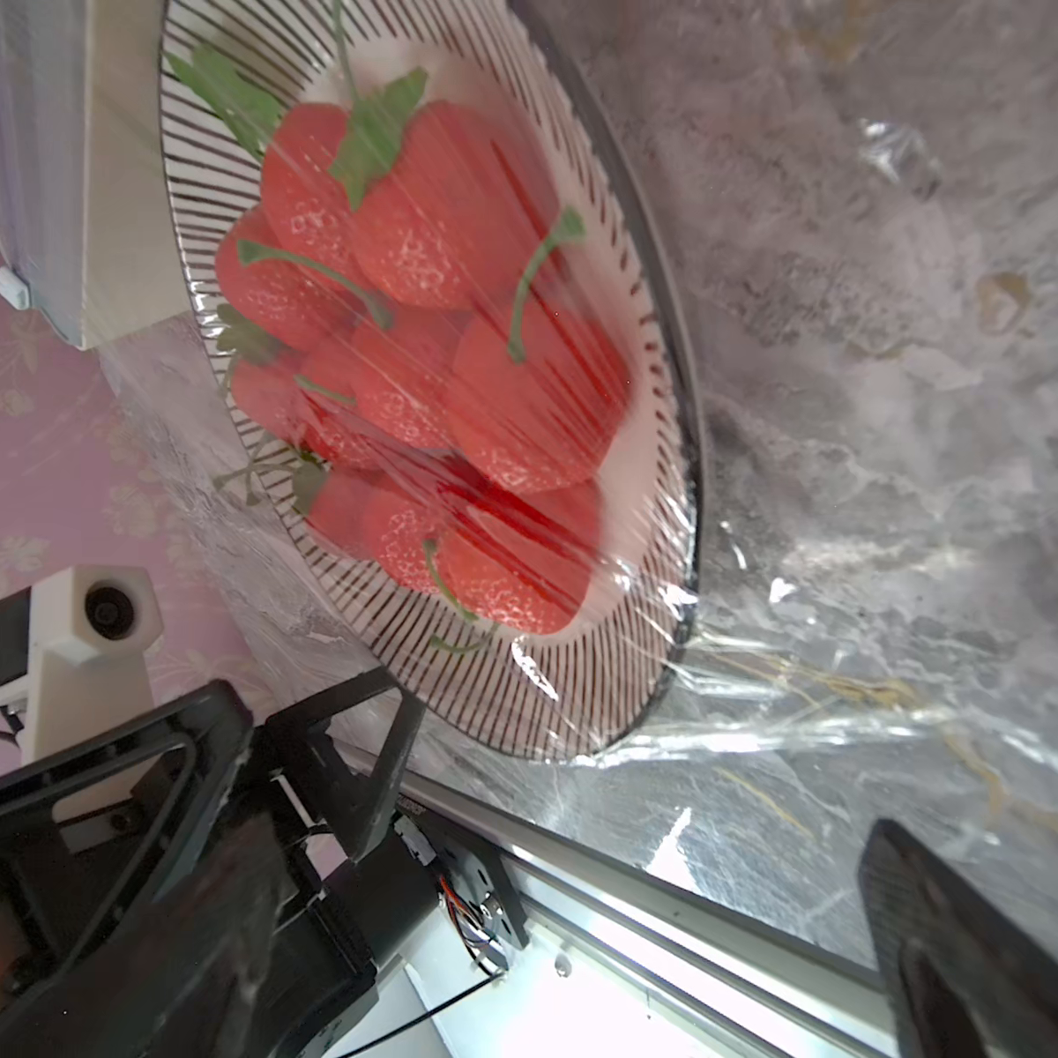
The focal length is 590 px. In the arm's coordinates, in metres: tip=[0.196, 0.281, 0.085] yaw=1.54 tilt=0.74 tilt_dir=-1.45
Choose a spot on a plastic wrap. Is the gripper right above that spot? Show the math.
Plastic wrap: pixel (1033, 233)
Spot straight below the gripper: (778, 609)
Error right in the picture ≈ 0.023 m
Error up in the picture ≈ 0.080 m
Picture right, in the arm's axes = (cos(yaw), sin(yaw)) = (cos(1.54), sin(1.54)) = (0.031, 1.000)
Picture up, in the arm's axes = (-sin(yaw), cos(yaw)) = (-1.000, 0.031)
Move = error right × picture right + error up × picture up = 0.023 × (0.031, 1.000) + 0.080 × (-1.000, 0.031) = (-0.079, 0.025) m
Target = tip + move = (0.196, 0.281) + (-0.079, 0.025) = (0.117, 0.306) m
Distance to move = √((-0.079)² + 0.025²) = 0.083 m
Lined up (within 0.02 m)? 0.083 ≥ 0.02, so no
